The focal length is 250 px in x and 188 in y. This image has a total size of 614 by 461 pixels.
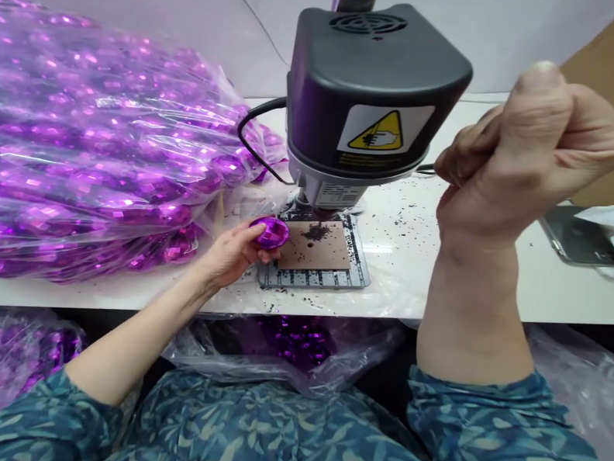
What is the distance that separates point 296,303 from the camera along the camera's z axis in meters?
0.388

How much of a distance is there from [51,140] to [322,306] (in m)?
0.514

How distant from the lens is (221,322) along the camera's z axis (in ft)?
1.606

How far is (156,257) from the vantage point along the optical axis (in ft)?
1.170

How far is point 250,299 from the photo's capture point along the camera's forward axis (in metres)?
0.381

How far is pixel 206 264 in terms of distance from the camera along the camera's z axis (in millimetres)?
281

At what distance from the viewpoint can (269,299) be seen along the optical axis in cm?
38.6

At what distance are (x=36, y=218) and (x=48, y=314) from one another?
34.27 inches

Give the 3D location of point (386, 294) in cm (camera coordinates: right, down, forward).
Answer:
(11.7, 13.1, 41.2)

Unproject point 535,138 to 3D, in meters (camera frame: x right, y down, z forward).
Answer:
(0.099, -0.054, 0.129)

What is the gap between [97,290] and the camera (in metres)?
0.364

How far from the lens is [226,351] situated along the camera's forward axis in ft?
1.423

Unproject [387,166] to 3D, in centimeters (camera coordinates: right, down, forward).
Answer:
(4.5, -5.0, 15.5)

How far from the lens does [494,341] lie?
0.227 meters
